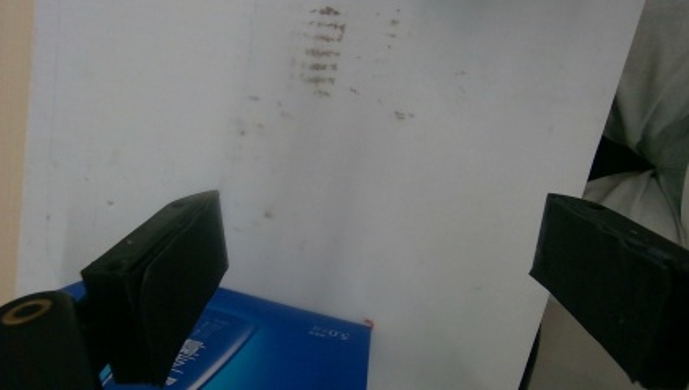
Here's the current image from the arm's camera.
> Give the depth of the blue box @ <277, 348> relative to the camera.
About 26.6 cm.
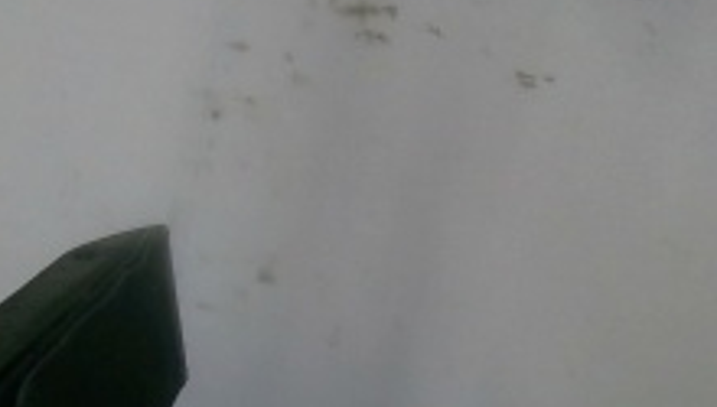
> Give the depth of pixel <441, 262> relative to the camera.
About 31.1 cm.
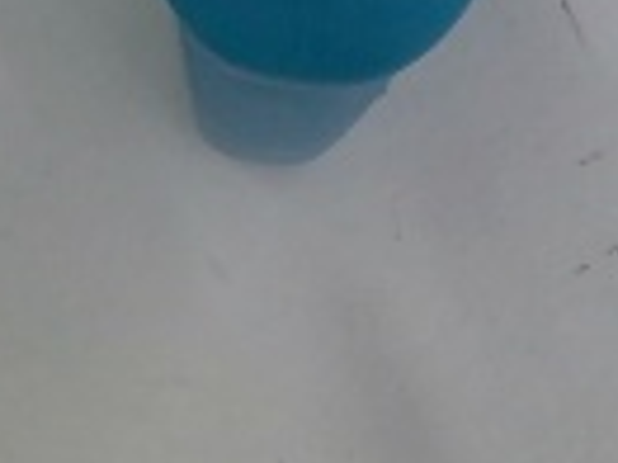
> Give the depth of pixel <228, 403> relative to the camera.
About 29.8 cm.
